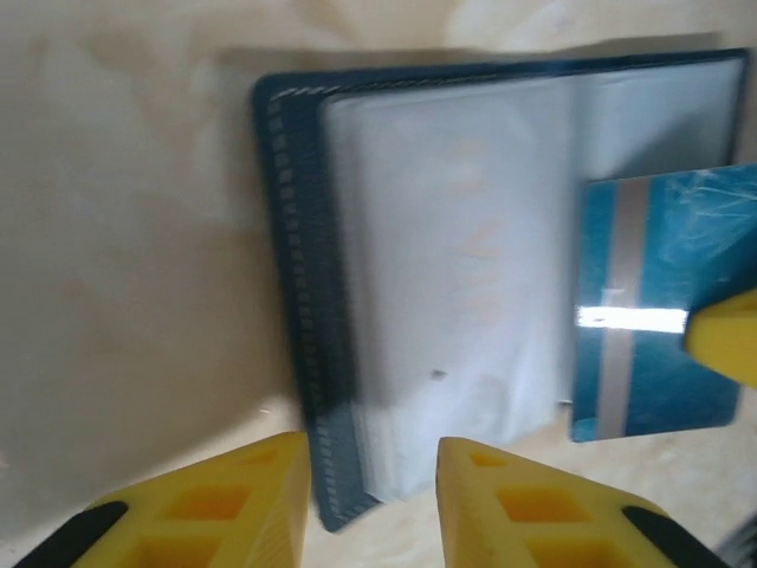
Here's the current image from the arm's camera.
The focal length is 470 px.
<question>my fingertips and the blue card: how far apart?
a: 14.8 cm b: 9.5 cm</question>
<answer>b</answer>
